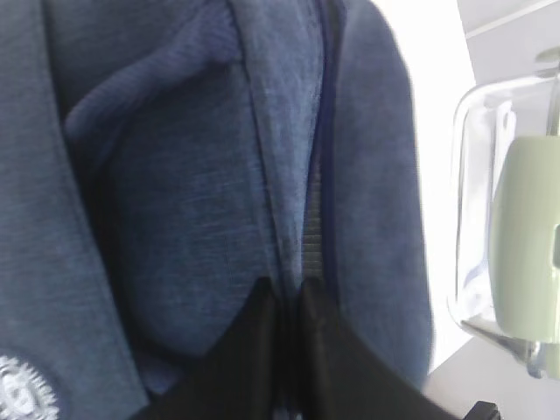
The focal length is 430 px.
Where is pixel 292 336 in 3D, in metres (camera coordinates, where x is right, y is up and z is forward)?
(0.003, -0.034, 0.103)

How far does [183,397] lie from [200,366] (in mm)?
10

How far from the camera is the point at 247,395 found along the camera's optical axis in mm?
67

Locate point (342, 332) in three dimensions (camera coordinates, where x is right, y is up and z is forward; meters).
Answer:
(0.013, -0.028, 0.087)

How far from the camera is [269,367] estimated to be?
0.082 meters

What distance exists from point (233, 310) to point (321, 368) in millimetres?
47

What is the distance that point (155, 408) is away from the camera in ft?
0.209

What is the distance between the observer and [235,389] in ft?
0.225

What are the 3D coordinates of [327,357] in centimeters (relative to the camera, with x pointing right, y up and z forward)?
(0.9, -2.9, 7.9)

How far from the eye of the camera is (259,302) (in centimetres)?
10.0

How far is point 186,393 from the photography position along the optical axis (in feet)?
0.222

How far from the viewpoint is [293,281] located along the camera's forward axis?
0.349 ft

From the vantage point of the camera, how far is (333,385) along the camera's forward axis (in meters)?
0.070

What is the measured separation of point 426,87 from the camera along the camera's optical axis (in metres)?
0.581
